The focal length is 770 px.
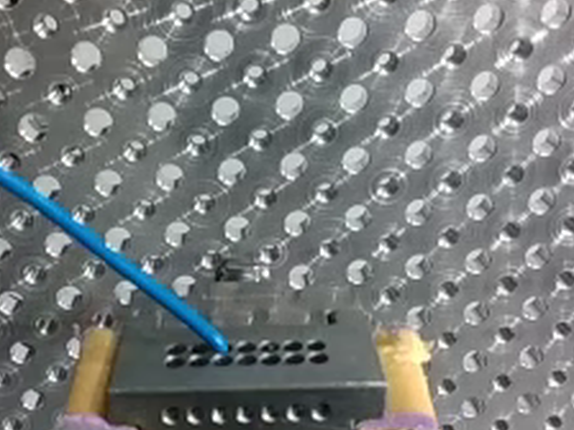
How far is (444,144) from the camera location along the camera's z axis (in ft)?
0.83

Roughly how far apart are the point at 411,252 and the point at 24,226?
13.0cm

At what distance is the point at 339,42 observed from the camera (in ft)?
0.78

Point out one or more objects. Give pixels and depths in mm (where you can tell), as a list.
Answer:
- perforated worktop (526, 108): 251 mm
- dark grey connector block (244, 380)

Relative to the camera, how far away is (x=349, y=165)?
25.3 centimetres

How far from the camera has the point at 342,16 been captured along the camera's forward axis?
234 millimetres

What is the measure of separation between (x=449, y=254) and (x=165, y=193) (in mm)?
99

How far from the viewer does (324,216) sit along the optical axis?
25.8cm

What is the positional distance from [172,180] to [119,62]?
0.135 feet

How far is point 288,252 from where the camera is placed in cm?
26.1

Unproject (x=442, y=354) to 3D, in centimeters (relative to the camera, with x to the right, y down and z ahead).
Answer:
(5.6, 5.1, 28.2)

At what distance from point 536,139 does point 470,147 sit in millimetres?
21

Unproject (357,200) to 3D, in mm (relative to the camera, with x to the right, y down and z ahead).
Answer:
(23, -5, 257)

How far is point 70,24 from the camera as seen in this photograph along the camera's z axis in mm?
226

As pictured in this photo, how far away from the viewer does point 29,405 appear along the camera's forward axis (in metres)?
0.28
